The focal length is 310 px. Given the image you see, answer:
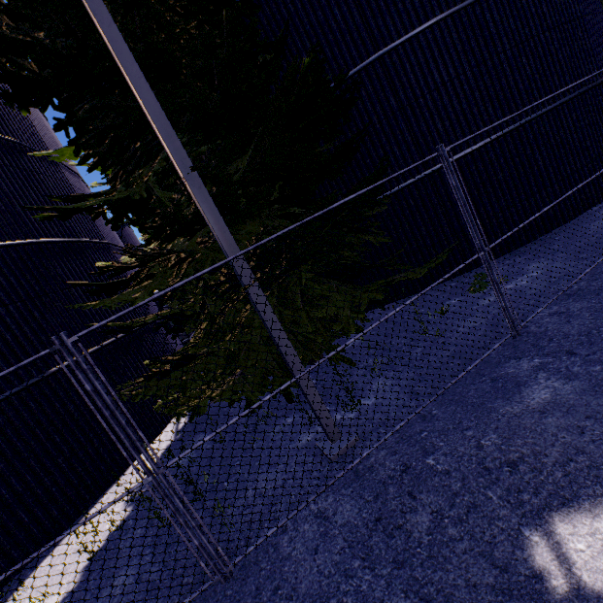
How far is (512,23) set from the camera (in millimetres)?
7737

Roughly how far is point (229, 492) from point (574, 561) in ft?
13.6

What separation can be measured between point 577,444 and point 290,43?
9999mm

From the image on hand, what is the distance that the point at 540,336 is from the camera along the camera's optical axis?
465cm

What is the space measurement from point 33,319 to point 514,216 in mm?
12257

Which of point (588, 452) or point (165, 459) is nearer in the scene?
point (588, 452)

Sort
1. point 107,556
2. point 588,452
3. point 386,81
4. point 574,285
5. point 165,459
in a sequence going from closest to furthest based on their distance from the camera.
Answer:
point 588,452 < point 107,556 < point 574,285 < point 165,459 < point 386,81

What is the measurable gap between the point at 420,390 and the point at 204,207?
4130 millimetres

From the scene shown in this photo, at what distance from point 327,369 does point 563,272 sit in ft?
16.9

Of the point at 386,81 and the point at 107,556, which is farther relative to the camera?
the point at 386,81

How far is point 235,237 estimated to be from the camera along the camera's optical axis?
5.82 metres

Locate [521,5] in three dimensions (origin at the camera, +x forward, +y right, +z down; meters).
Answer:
(7.76, 5.46, -7.33)

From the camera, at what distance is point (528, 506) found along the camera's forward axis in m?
2.85

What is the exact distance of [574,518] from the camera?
263 centimetres

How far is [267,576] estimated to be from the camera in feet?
10.6

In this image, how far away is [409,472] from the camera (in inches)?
142

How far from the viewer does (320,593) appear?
9.47 ft

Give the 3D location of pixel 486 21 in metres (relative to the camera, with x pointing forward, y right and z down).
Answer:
(7.64, 4.52, -6.82)

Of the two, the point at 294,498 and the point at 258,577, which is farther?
the point at 294,498

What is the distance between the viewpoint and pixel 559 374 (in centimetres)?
381

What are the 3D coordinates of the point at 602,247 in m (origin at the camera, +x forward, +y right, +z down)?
(6.27, 6.06, -1.09)

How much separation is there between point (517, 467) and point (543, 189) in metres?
8.21

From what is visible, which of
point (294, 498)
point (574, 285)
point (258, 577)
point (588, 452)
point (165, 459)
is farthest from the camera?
point (165, 459)
